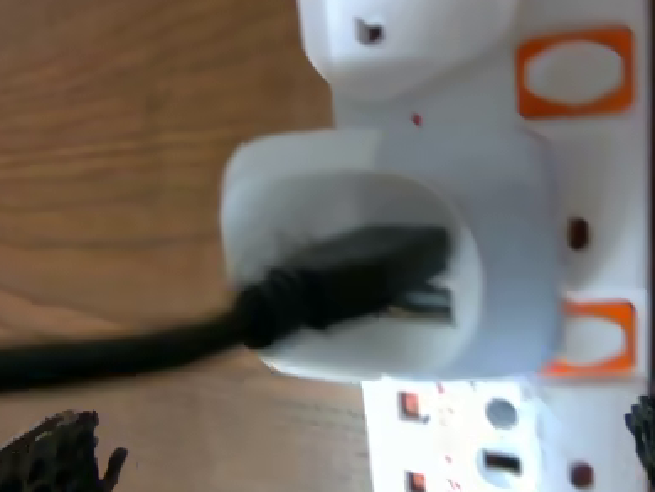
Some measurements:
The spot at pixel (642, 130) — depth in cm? 10.1
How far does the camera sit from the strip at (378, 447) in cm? 14.6
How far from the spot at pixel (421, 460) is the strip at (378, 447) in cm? 1.2
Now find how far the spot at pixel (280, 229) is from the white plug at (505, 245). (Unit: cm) 4.1
